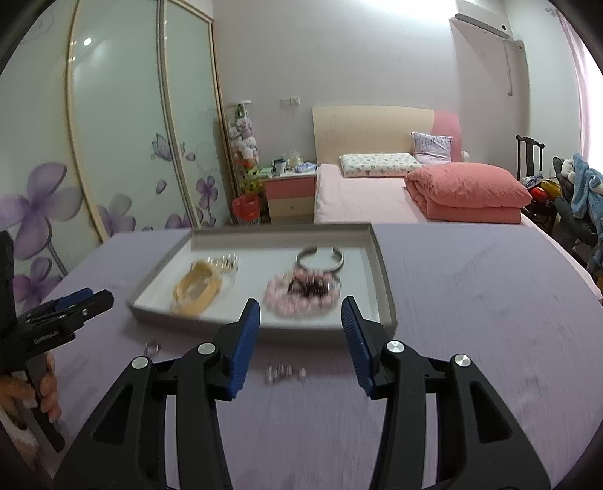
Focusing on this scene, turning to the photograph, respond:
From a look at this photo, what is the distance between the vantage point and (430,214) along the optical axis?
3.471ft

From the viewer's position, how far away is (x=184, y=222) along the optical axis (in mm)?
1516

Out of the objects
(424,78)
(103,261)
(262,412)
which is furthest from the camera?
(424,78)

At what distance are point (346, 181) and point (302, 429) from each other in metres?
1.64

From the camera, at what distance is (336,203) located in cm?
131.8

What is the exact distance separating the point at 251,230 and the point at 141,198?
110.3 cm

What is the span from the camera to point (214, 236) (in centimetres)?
40.4

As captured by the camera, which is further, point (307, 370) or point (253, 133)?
point (253, 133)

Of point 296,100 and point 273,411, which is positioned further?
point 296,100

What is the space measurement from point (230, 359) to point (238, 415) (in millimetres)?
133

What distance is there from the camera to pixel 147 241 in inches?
18.88

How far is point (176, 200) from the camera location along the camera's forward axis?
4.662 ft

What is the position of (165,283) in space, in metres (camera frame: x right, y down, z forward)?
(-0.215, 0.061, 0.321)

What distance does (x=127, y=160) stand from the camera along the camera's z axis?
0.94 meters

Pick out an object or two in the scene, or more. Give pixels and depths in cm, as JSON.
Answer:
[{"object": "bed", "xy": [362, 196], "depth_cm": 137.7}, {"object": "tray", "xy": [381, 264], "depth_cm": 27.7}]

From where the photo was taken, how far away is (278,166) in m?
2.00

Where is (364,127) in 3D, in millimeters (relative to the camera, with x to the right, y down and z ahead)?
(574, -1071, 1866)

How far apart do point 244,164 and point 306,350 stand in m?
2.09
